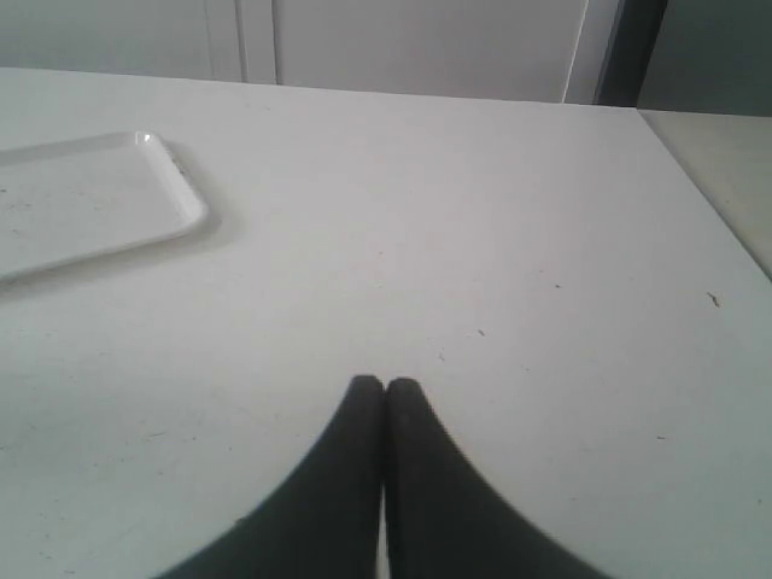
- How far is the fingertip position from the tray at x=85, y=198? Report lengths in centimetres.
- Distance is 43.2 centimeters.
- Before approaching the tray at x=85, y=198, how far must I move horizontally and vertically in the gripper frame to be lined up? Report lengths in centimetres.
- The gripper should go 23.1 centimeters left and 4.5 centimeters down.
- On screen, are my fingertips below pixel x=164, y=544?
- No.
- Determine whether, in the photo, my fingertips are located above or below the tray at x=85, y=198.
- The fingertips appear below the tray at x=85, y=198 in the photo.
